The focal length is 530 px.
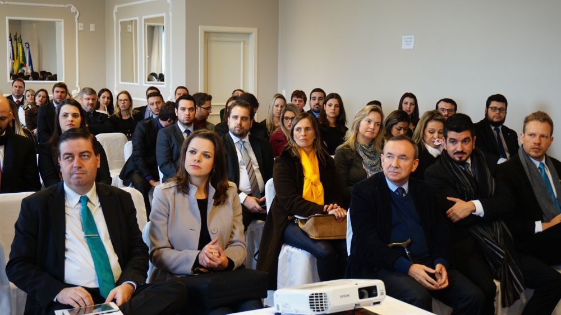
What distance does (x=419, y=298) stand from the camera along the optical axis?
8.50 ft

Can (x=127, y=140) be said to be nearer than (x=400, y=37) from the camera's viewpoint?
Yes

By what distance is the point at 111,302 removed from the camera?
1.88 meters

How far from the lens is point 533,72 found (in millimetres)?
5473

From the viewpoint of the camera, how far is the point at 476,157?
10.7 feet

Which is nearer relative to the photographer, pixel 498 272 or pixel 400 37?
pixel 498 272

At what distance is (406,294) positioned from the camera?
2.62 m

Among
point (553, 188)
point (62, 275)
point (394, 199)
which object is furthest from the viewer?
point (553, 188)

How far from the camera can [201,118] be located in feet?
19.0

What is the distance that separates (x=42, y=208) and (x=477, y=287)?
2.14m

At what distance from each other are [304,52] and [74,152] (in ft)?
22.0

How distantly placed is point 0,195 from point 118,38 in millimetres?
9269

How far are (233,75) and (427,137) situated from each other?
5592 millimetres

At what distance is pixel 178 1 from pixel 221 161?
6.81m

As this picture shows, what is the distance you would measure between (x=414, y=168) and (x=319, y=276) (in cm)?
91

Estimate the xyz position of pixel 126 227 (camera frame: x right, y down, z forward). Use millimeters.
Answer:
(-684, 313, 2375)

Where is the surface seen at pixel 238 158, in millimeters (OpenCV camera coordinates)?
(-322, 6, 4125)

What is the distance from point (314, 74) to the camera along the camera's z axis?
27.6ft

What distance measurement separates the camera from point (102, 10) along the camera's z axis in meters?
11.9

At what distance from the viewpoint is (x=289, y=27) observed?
29.7 ft

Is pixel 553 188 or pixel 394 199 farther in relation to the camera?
pixel 553 188

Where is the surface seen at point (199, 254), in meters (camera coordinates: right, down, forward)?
(-0.37, 0.45, 2.48)

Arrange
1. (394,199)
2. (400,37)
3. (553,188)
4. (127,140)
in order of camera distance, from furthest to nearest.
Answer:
(400,37) → (127,140) → (553,188) → (394,199)
